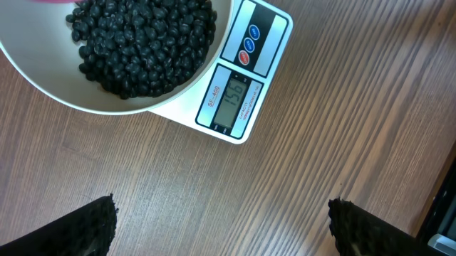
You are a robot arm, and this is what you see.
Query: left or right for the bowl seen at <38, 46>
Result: Left.
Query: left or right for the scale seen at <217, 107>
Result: Left.
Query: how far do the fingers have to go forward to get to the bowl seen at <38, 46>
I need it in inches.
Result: 4.7 in.
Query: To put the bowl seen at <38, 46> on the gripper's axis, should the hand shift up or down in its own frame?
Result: Up.
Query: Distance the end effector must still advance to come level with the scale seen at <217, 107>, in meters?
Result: 0.165 m.
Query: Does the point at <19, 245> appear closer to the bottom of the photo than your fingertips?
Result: Yes.
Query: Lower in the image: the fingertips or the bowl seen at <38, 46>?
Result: The fingertips.
